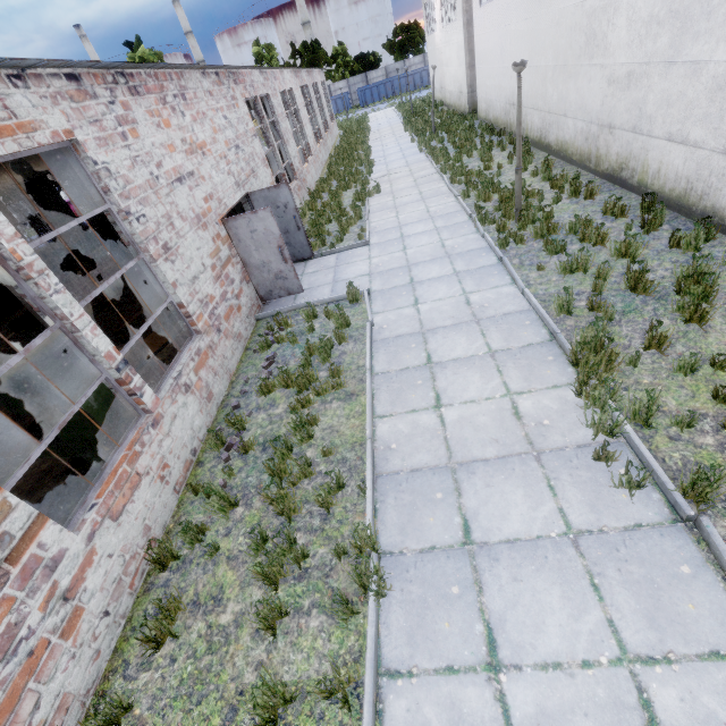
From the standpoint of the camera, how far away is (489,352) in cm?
597

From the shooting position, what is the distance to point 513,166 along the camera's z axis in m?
13.3

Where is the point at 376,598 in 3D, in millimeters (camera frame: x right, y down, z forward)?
(126, 2268, 3498)

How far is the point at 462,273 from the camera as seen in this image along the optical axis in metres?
8.17

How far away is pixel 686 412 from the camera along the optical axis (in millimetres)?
4297

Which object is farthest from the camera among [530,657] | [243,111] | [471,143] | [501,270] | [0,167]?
[471,143]

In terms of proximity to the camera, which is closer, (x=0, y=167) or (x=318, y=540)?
(x=318, y=540)

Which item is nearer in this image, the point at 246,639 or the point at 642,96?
the point at 246,639

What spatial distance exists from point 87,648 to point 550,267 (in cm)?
904

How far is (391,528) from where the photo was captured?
13.6 ft

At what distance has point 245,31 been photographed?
242 feet

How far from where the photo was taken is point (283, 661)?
3.42m

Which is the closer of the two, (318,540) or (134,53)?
(318,540)

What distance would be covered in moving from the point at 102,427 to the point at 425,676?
4973 mm

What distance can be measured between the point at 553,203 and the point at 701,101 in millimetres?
3303

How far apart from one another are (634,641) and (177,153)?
9.40 m

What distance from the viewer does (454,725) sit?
2.82 m

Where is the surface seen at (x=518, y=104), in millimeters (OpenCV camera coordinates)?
(3402, -5629, 7918)

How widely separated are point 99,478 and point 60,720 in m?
2.16

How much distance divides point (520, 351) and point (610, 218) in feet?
17.1

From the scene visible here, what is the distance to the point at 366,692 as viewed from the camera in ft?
9.79

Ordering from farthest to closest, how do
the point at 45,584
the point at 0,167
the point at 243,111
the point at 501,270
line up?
the point at 243,111
the point at 501,270
the point at 0,167
the point at 45,584

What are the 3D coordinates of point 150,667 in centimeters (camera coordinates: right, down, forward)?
(-215, 307, 366)
